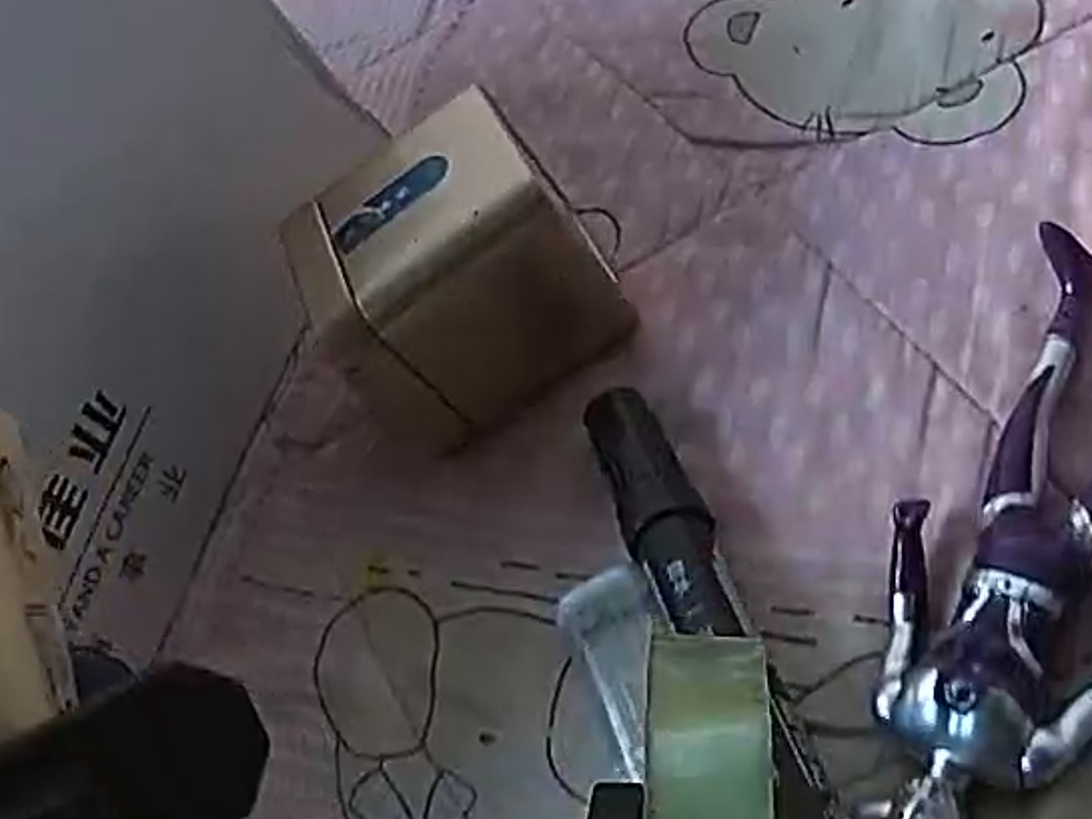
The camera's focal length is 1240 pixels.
Input: Keeping the small brown box at (449,279) where it is, which way must the green tape roll at (704,685) be moved to reach it, right or left?
Output: left
Input: The green tape roll at (704,685) is staying where it is; to get the small brown box at (449,279) there, must it go farther from the camera or closer to it?
Output: closer
Input: Is the width of the small brown box at (449,279) under 0.9 inches? (Y/N)
Output: N.
